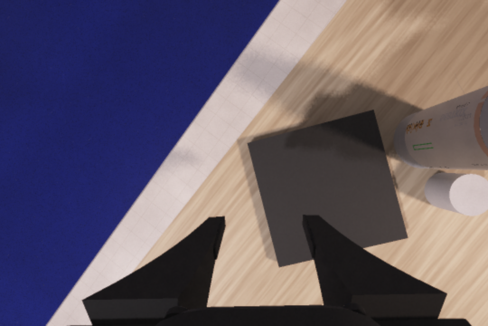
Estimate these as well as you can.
Input: Horizontally speaking, is the cylinder located at (459, 193) right of the tool tip? Return a boolean.
Output: true
Input: Tell me the sideways distance I'd have to cover to line up with the tile located at (327, 185).
Output: The left/right displacement of the tile located at (327, 185) relative to the tool tip is 49 millimetres to the right.
Input: Tell me which is closer to the gripper: the bottle located at (485, 128) or the spot at (321, 174).
Output: Of the bottle located at (485, 128) and the spot at (321, 174), the one the claw is nearest to is the spot at (321, 174).
Input: how far is the spot at (361, 71) away from the gripper tips
Output: The gap between the jaw tips and the spot at (361, 71) is about 145 millimetres.
Input: I need the approach-axis distance from the fingertips to the tile located at (327, 185).
Output: Ignoring sideways offset, the tile located at (327, 185) is ahead of the fingertips along the gripper's pointing direction by 61 millimetres.
Input: I need the approach-axis distance from the fingertips to the cylinder located at (459, 193).
Output: The cylinder located at (459, 193) lies ahead of the gripper tips, along the gripper axis, by 40 millimetres.
